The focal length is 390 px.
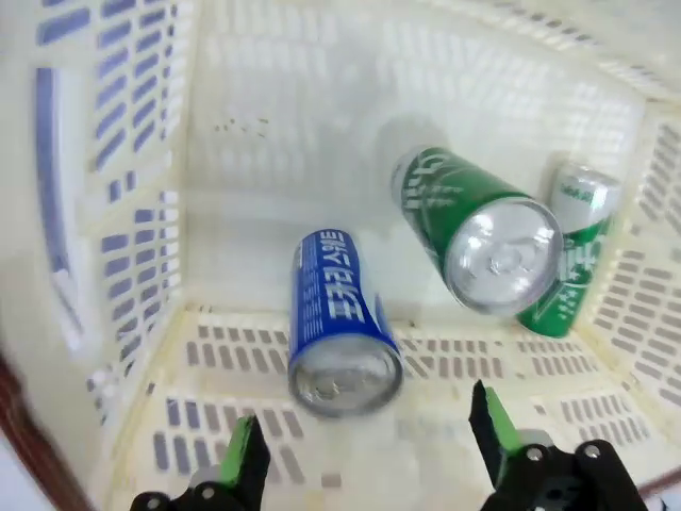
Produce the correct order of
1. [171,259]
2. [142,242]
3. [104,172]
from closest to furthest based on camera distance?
[104,172], [142,242], [171,259]

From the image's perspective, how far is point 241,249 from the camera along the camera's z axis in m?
0.276

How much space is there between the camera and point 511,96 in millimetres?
244

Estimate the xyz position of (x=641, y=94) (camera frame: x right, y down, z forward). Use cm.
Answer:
(26.1, -14.4, 22.7)

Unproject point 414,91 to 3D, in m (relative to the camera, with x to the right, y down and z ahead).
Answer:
(0.055, -0.116, 0.238)

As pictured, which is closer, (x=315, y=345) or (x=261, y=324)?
(x=315, y=345)

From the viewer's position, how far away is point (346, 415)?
0.590ft

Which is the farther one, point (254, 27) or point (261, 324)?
point (261, 324)

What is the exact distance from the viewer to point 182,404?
0.645ft

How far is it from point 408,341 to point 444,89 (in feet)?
0.607

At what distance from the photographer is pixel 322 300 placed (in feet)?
0.616

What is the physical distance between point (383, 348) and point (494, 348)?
6.58 inches

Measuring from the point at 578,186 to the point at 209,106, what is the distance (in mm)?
277

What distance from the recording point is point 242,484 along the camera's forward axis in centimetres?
9.4

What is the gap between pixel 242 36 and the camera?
208 mm

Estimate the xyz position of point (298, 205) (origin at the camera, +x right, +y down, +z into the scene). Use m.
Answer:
(-0.024, -0.040, 0.266)

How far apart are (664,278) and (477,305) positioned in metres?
0.215

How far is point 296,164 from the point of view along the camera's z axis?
0.829ft

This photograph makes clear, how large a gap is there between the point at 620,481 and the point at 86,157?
0.209 meters

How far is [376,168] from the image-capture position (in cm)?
26.1

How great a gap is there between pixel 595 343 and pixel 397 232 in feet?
0.720

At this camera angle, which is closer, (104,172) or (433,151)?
(104,172)

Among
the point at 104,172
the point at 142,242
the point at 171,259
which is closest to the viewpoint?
the point at 104,172
